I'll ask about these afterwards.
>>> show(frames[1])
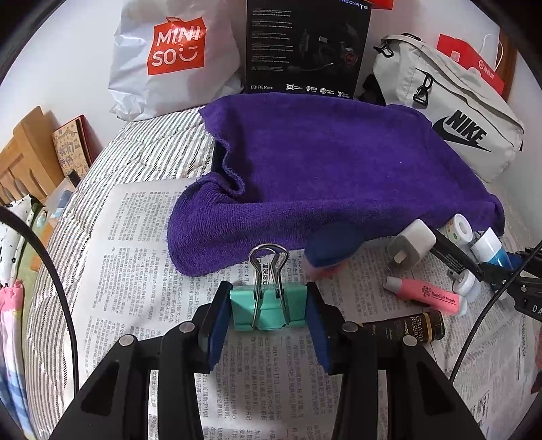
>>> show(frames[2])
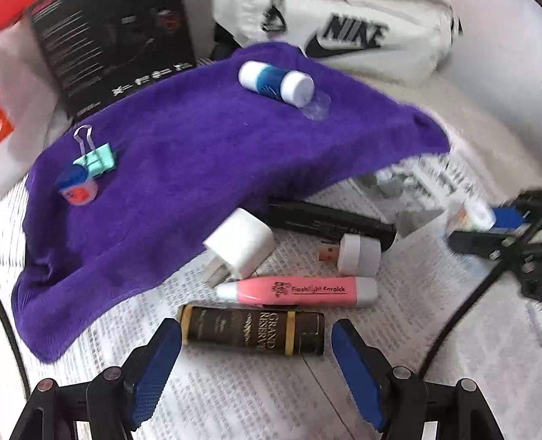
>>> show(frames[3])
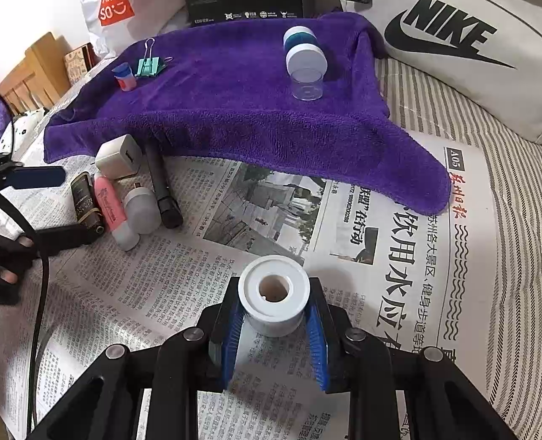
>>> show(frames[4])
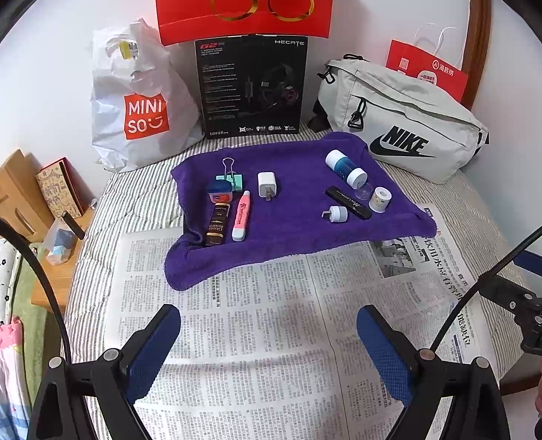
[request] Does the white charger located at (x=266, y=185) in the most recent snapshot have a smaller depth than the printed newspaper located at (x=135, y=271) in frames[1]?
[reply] No.
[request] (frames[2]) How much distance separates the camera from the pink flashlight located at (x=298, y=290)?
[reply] 12.7 cm.
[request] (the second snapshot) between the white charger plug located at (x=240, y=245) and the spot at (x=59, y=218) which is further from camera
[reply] The spot at (x=59, y=218).
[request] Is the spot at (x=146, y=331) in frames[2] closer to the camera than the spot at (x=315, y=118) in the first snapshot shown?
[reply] Yes.
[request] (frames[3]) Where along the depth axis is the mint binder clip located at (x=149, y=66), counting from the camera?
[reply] 26.3 cm.
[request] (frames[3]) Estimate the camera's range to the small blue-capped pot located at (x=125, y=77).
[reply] 24.3 cm.
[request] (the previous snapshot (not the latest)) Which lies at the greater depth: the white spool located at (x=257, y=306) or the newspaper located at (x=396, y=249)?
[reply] The newspaper.
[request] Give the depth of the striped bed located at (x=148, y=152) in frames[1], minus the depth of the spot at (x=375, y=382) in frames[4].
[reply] 3.8 cm.
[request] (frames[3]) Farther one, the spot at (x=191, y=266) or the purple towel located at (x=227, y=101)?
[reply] The purple towel located at (x=227, y=101).
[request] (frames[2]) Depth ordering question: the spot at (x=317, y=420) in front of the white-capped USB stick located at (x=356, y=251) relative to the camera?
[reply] Yes.
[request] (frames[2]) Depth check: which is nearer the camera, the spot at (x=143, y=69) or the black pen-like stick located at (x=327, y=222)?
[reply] The black pen-like stick located at (x=327, y=222).
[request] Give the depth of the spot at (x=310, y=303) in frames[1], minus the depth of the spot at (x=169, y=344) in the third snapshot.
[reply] 2.8 cm.
